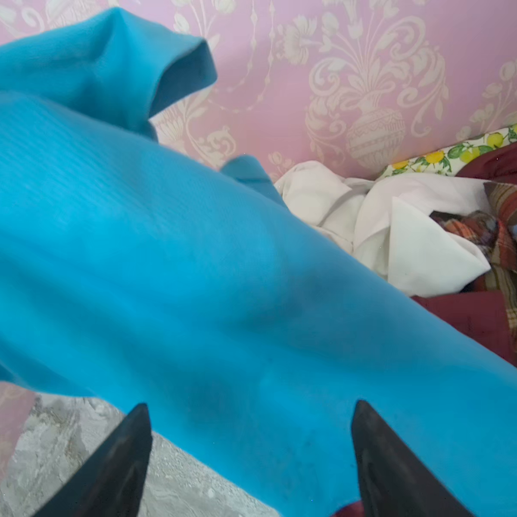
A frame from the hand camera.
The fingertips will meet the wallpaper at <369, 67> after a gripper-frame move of 14.8 cm right, 11.5 cm up and 33.5 cm forward.
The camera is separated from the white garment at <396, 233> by 27.2 cm.
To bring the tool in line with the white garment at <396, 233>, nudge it right.
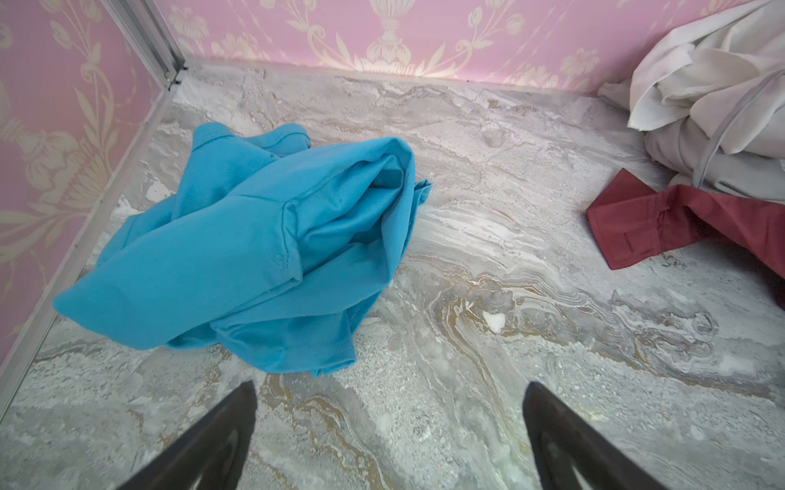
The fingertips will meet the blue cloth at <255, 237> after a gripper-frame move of 9.0 cm left, 0.5 cm up and 10.9 cm forward.
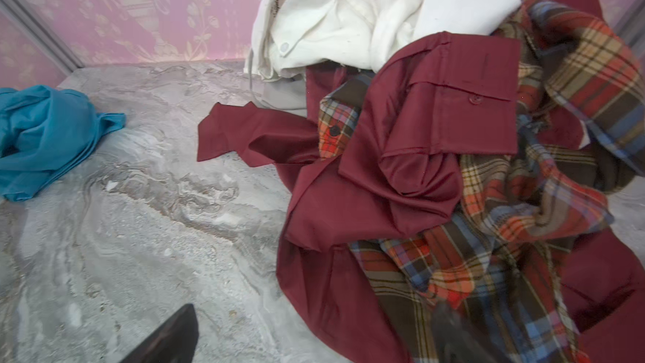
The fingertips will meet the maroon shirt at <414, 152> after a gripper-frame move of 8.8 cm right, 1.1 cm up and 12.9 cm forward.
